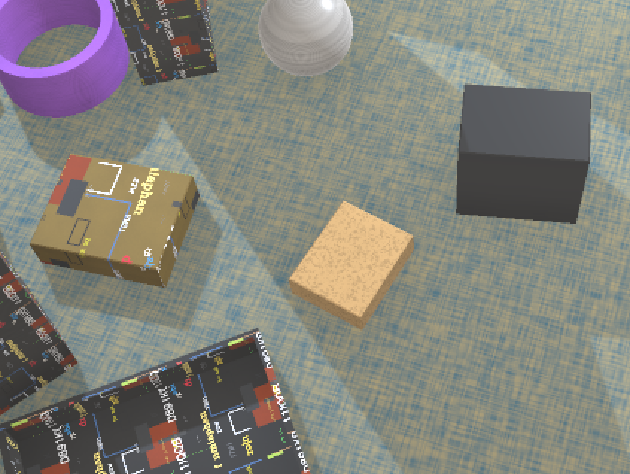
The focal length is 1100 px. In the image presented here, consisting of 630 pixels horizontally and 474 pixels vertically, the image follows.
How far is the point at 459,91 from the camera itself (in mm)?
776

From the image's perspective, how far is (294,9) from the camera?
0.741 meters

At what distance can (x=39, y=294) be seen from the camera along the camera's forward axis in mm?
731

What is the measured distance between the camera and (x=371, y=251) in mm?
699

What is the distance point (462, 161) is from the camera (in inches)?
26.39

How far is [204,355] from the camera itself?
67.2 cm

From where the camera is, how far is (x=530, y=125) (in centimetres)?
66.5

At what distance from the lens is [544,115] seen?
26.30 inches

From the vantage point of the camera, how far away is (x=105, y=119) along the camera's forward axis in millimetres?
792
